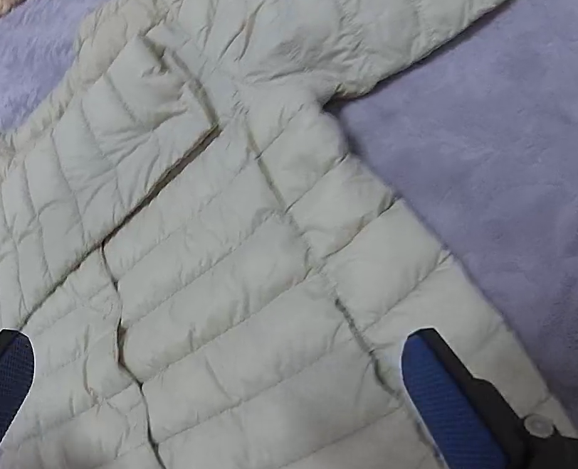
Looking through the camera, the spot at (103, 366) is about 26.5 centimetres away.
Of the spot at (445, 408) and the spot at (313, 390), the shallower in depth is the spot at (445, 408).
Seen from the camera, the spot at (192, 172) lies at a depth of 27.9 centimetres.
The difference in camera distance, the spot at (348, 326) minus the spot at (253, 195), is -4.0 centimetres.
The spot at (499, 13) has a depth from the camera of 21.2 centimetres.
